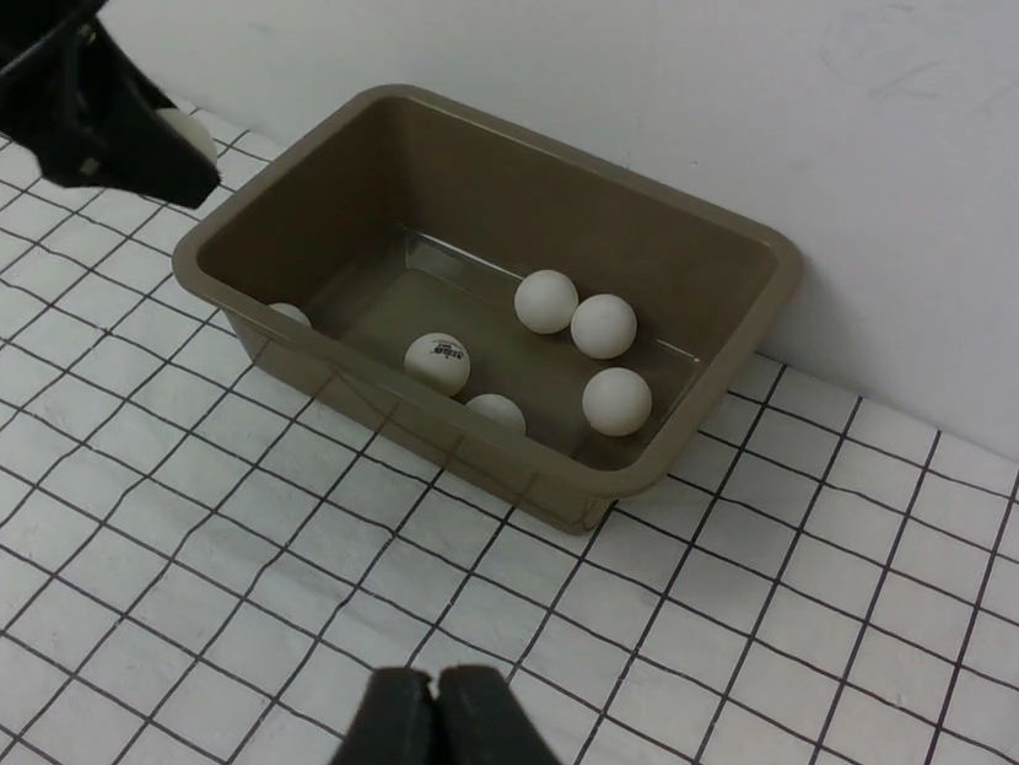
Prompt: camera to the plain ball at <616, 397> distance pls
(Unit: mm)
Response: It's 645 mm away.

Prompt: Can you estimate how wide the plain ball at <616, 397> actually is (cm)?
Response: I'd estimate 3.9 cm.

